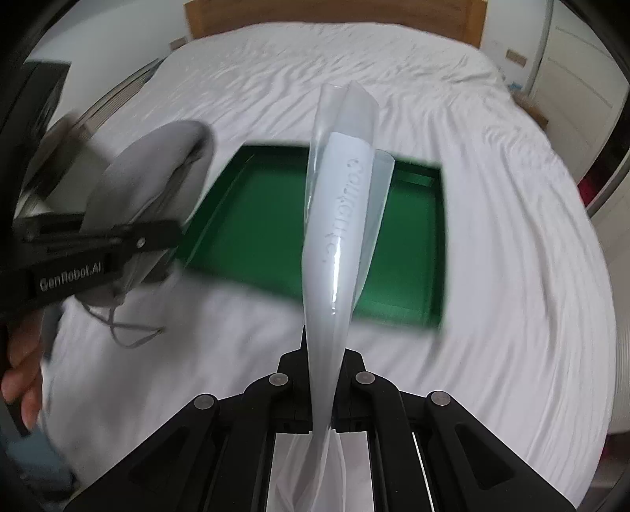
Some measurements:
Is pixel (150, 116) nearer to the point the photo was taken from than pixel (159, 316)? Write 1 for yes and 0 for no.
Answer:
0
How far are pixel (249, 366) and pixel (455, 286) from each other, in cm? Round it. Don't use digits.
Answer:
Sixteen centimetres.
Pick the farther one: pixel (249, 366) or pixel (488, 112).
Answer:
Pixel (488, 112).
Looking at this photo, what's the depth of pixel (476, 233), in cm? Round it. Don't use digits.
Answer:
Seventeen centimetres.
Checking: how far is pixel (455, 286) from my camera right now, in cm? Round it. Don't use digits.
Answer:
Sixteen centimetres.
